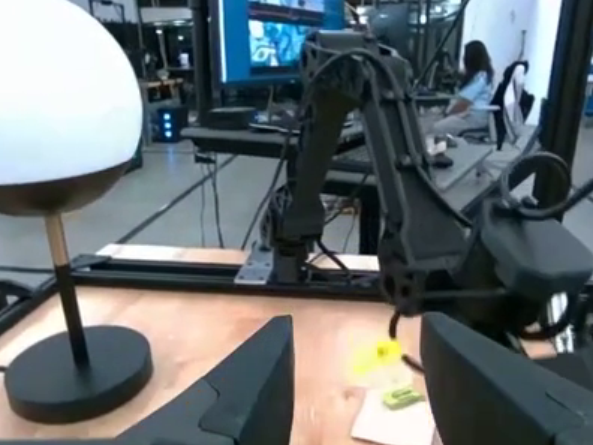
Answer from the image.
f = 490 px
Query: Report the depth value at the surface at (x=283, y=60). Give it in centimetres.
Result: 150.5 cm.
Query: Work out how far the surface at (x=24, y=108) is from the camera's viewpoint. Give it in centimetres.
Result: 38.4 cm.
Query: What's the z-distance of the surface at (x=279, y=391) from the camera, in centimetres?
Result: 8.1 cm.
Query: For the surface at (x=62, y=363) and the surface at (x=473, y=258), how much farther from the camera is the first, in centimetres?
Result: 22.8 cm.
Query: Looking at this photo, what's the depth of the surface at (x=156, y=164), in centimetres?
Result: 537.3 cm.
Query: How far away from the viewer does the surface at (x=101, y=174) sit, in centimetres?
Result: 43.3 cm.
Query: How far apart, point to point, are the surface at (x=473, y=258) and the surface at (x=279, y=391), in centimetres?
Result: 25.5 cm.
